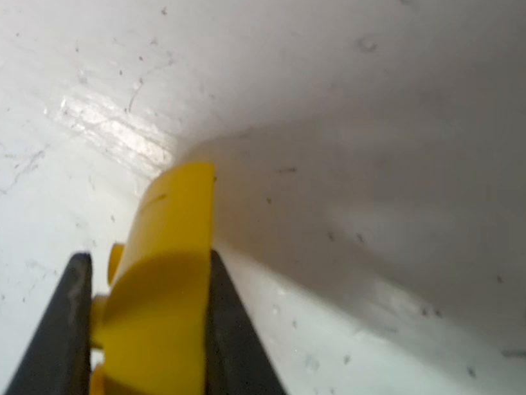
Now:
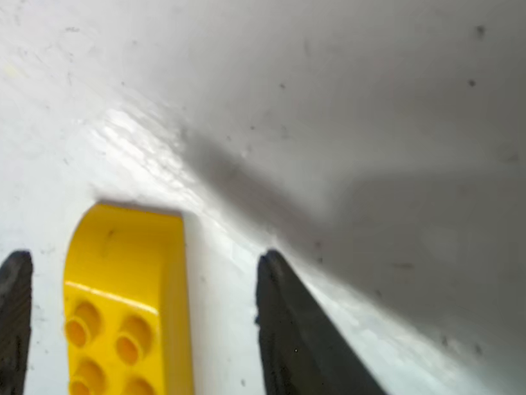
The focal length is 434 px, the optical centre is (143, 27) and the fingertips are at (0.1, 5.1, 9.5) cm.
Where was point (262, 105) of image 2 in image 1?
[147, 34]
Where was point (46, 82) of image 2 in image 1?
out of view
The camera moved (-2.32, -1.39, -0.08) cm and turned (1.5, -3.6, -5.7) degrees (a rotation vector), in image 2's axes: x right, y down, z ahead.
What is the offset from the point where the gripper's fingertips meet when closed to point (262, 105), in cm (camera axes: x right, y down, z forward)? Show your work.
In image 1: (147, 34)
Lens distortion: small
Without the rotation = (147, 34) rotated by (-1.5, 3.6, 5.7) degrees = (173, 47)
Disparity in x = 173 - 262 = -89 px
Pixels from centre = 173 - 143 = 30 px
Depth = (focal length · move right - pixels from centre · move ahead) / disparity = (434 · (-2.32) - 30 · (-0.08)) / (-89) = (-1006.88 - (-2.4)) / (-89) = -1004.48 / (-89) = 11.3 cm
Right of the camera = (x - centre x) · depth / focal length = (262 - 143) · 11.3 / 434 = 3.1 cm
Down from the camera = (y - centre y) · depth / focal length = (105 - 27) · 11.3 / 434 = 2.0 cm
Offset = (right, down, depth) - fingertips = (3.1, 2.0, 11.3) - (0.1, 5.1, 9.5) = (3.0, -3.1, 1.8) cm
Would closing now pinch that exact spot? no
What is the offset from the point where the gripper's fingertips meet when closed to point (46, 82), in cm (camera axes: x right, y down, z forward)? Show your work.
In image 1: out of view, so can't triangulate
Estimated depth ≈ 14.5 cm
Right of the camera = (x - centre x) · depth / focal length = (46 - 143) · 14.5 / 434 = -3.2 cm
Down from the camera = (y - centre y) · depth / focal length = (82 - 27) · 14.5 / 434 = 1.8 cm
Offset = (right, down, depth) - fingertips = (-3.2, 1.8, 14.5) - (0.1, 5.1, 9.5) = (-3.3, -3.3, 5.0) cm
Would closing now pinch that exact spot? no
